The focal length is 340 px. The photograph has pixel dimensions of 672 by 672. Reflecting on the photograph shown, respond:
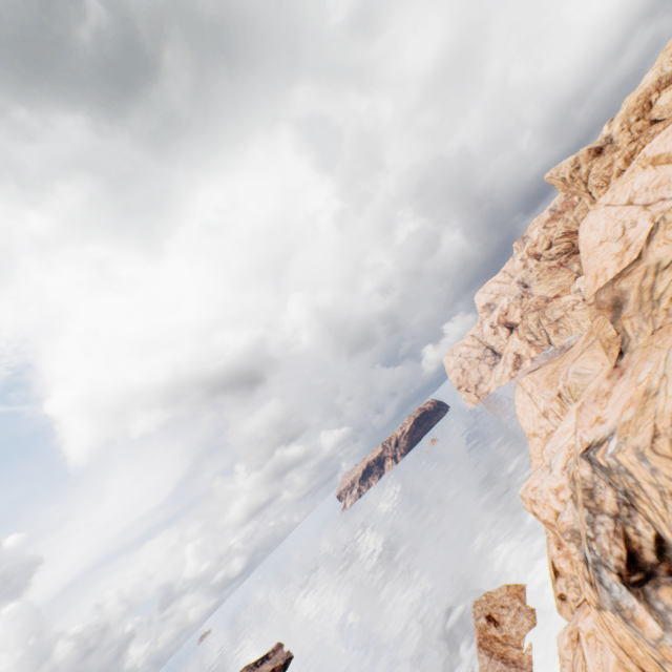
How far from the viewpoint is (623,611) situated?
10.4 metres

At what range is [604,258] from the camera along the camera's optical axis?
2967 cm

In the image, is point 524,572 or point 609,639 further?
point 524,572

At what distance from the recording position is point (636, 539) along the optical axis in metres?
10.4

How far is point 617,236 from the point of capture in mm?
29250

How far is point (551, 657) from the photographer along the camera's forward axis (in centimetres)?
3344

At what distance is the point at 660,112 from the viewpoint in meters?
77.4

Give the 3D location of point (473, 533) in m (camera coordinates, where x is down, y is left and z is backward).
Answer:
(38.62, -26.74, -65.56)

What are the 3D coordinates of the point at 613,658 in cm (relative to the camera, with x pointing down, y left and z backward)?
(1841, -1583, -1916)

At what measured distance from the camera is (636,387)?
10.3 m

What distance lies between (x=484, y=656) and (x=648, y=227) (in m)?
46.5

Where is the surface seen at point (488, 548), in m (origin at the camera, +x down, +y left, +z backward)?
(36.25, -26.05, -57.28)

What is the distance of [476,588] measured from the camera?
5134 cm

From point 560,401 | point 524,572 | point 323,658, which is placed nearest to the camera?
point 560,401

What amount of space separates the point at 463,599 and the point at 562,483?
5023 centimetres

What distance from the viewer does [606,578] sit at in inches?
436

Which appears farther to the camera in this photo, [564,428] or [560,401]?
[560,401]

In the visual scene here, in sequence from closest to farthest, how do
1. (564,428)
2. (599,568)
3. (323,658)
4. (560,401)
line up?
(599,568)
(564,428)
(560,401)
(323,658)

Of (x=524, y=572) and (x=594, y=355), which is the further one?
(x=524, y=572)

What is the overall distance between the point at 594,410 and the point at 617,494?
9.15ft

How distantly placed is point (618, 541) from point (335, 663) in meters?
81.5

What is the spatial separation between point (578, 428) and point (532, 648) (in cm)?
3963

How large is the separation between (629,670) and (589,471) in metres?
11.0
